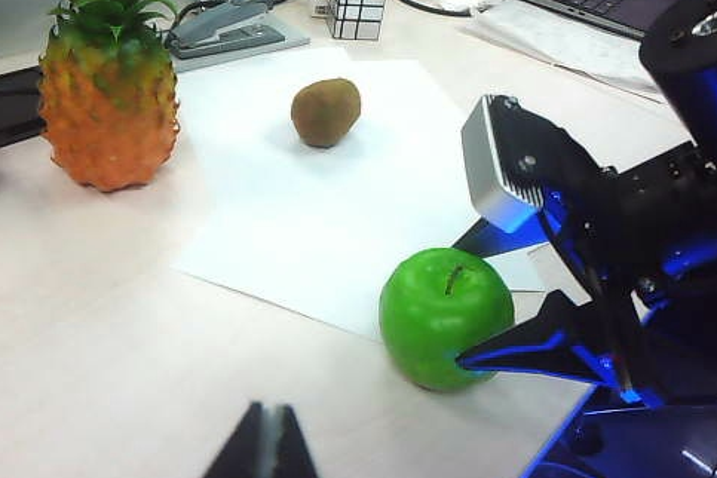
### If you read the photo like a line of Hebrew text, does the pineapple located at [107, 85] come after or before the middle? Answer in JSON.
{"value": "after"}

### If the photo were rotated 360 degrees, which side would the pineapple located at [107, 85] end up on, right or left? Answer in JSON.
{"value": "left"}

